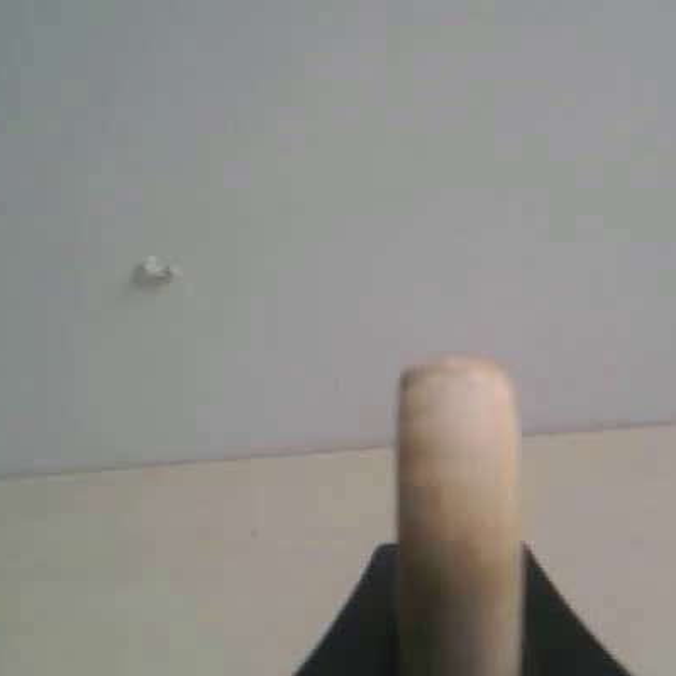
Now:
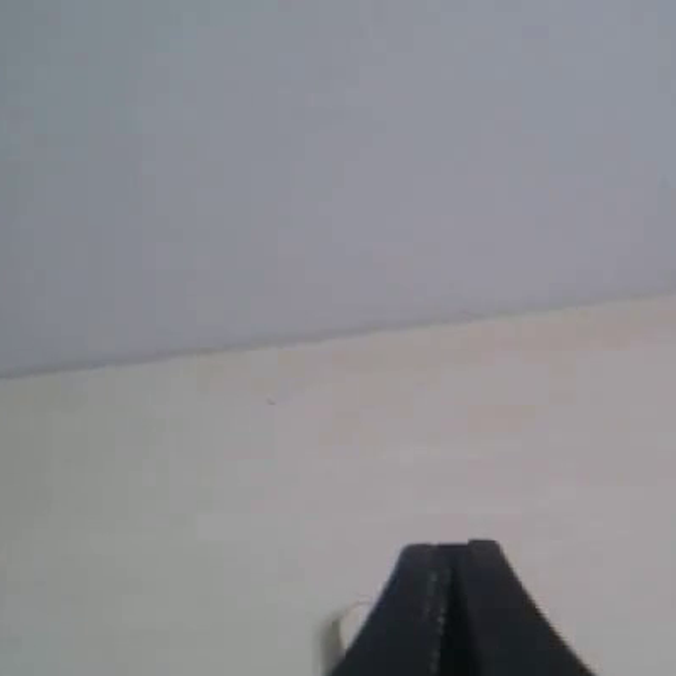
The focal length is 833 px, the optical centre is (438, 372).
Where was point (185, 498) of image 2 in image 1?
[581, 601]
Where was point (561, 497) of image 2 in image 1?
out of view
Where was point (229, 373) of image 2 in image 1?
[584, 448]
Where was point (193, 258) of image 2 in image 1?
[566, 291]
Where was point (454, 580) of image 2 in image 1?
on the gripper
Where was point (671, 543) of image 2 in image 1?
out of view
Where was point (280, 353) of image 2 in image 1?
[646, 427]
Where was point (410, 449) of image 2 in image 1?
out of view
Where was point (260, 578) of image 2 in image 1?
out of view
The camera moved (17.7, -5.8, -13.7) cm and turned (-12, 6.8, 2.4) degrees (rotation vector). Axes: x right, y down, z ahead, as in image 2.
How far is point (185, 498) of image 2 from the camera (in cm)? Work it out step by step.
In image 1: (581, 601)
Lens distortion: small
With the camera's turn undone = (581, 601) rotated by (12, -6.8, -2.4) degrees = (483, 415)
Shift in x = 483 − 185 = 298 px
Pixels from centre = 483 − 438 = 45 px
Depth = (focal length × move right − pixels from centre × move ahead) / shift = (833 × 17.7 − 45 × (-13.7)) / 298 = (14744.1 − (-616.5)) / 298 = 15360.6 / 298 = 51.5 cm
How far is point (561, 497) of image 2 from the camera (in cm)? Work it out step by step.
In image 1: out of view, so can't triangulate
Depth ≈ 47.7 cm
